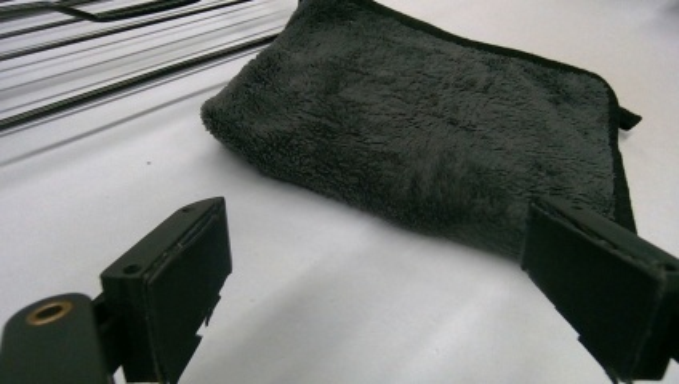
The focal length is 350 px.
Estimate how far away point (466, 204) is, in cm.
14.8
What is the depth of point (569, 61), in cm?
26.2
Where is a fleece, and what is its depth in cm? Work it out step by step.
Pixel: (433, 125)
Endpoints: (244, 67), (626, 191)
Span in pixels = √((626 − 244)² + (191 − 67)²) = 402 px
True span ≈ 19.5 cm
Distance = focal length × true span ÷ span in pixels = 350 × 19.5 ÷ 402 = 17.0 cm
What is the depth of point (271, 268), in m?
0.140
